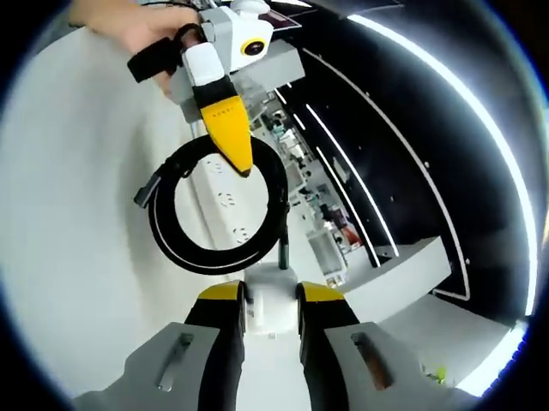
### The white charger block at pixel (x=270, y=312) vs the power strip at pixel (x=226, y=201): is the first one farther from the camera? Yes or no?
no

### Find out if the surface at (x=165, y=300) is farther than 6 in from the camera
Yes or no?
no

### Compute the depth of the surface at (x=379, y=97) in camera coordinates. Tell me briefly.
The distance between the lens and the surface at (x=379, y=97) is 2.265 m.

